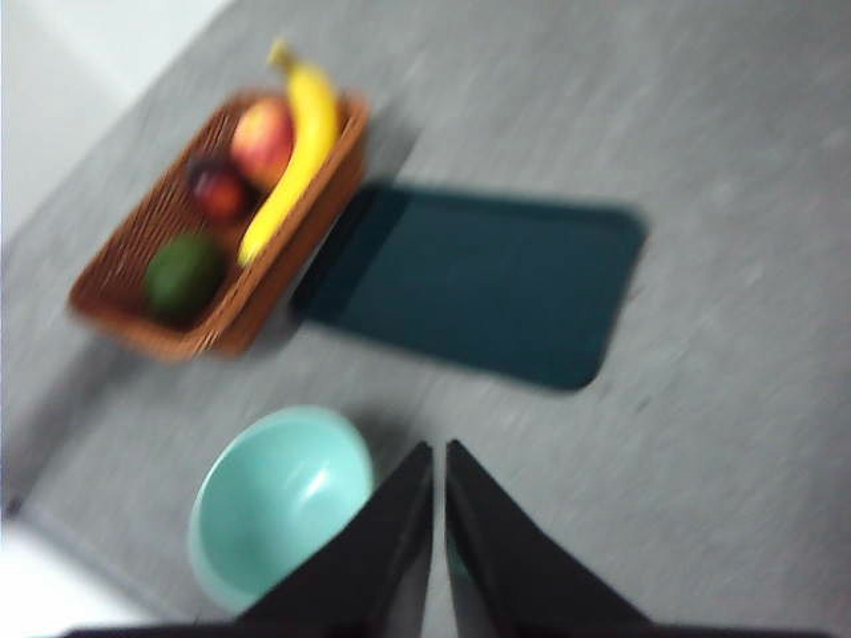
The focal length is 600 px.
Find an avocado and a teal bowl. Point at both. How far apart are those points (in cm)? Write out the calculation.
Avocado: at (184, 273), depth ≈ 52.3 cm
Teal bowl: at (287, 484), depth ≈ 41.7 cm
Gap across the image ≈ 19.3 cm
Depth gap = 52.3 - 41.7 = 10.6 cm
Straight-line distance = √(gap across the image² + depth gap²) = √(19.3² + 10.6²) = 22.0 cm
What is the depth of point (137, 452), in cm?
49.4
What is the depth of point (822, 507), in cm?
31.6
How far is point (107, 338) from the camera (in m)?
0.581
